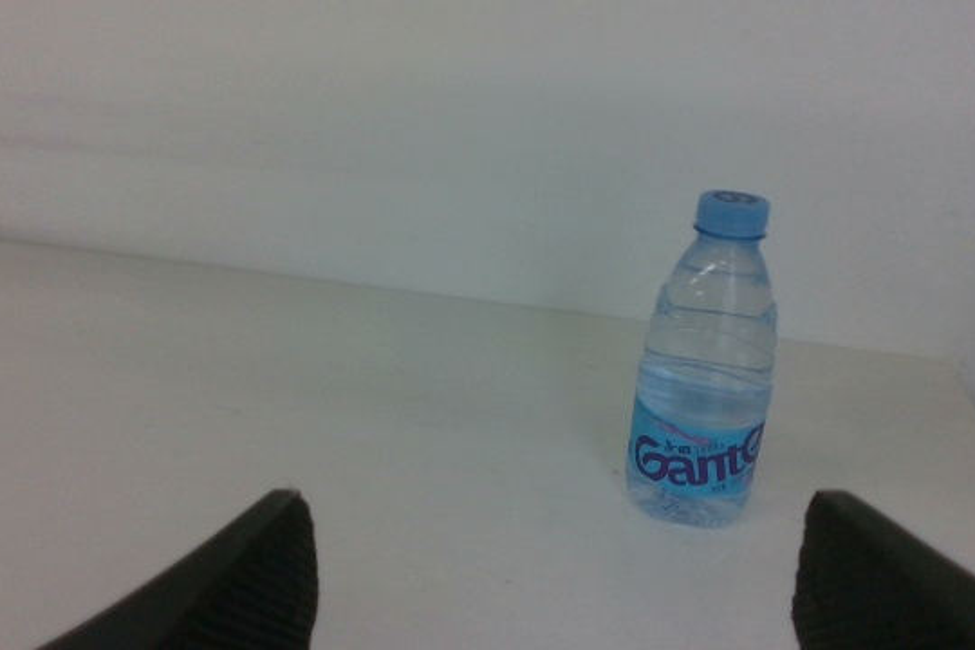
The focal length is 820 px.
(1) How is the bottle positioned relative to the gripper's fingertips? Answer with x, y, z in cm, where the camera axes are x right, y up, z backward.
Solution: [8.0, 2.3, -25.4]
